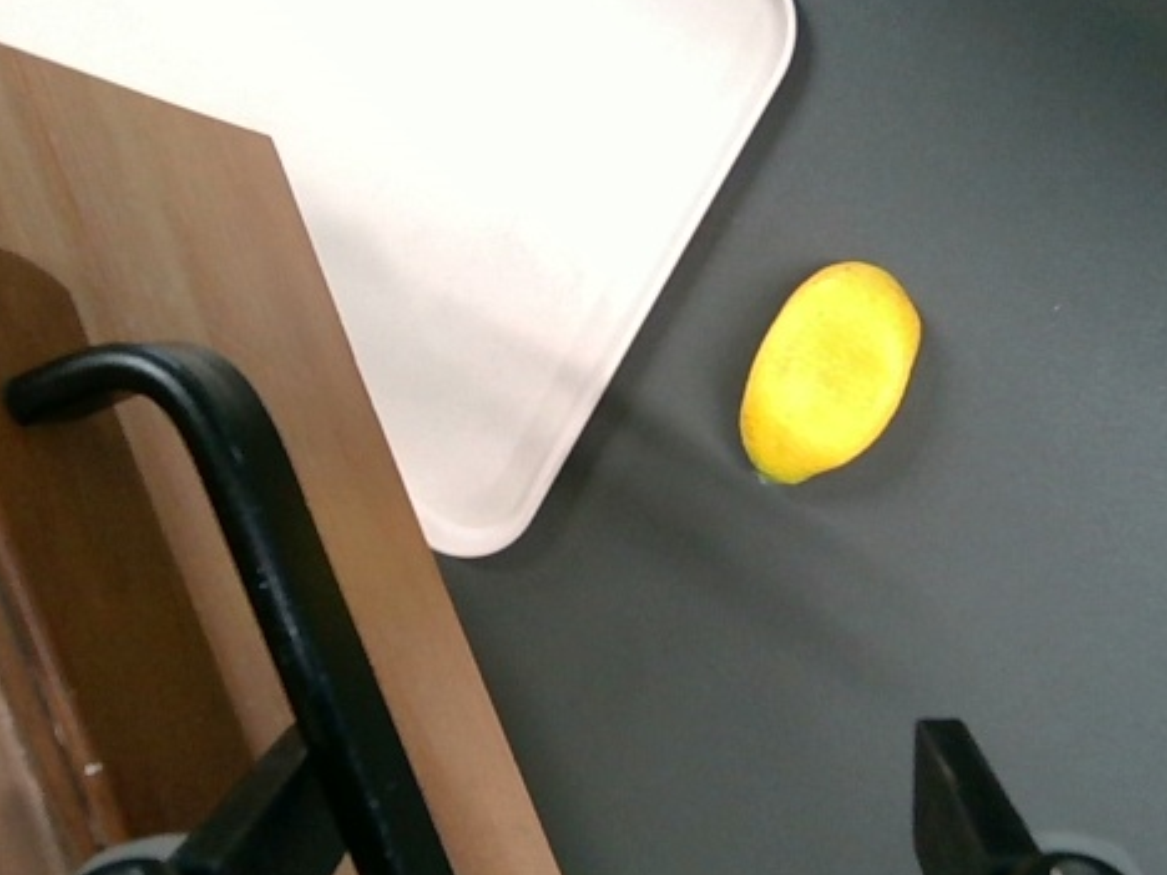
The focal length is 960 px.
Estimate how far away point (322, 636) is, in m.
0.13
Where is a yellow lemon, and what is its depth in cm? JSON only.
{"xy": [831, 375], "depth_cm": 34.0}
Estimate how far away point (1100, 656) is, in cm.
37.4
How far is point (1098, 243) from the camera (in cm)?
35.8
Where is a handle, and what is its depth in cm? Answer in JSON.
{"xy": [275, 557], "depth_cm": 13.0}
